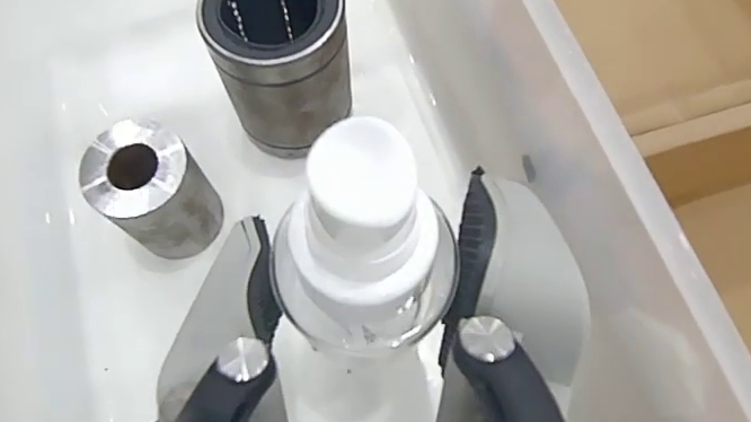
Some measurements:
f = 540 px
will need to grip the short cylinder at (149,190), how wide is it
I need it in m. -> 0.03 meters
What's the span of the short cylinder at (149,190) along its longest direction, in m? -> 0.06 meters
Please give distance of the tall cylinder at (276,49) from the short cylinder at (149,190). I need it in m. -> 0.06 meters
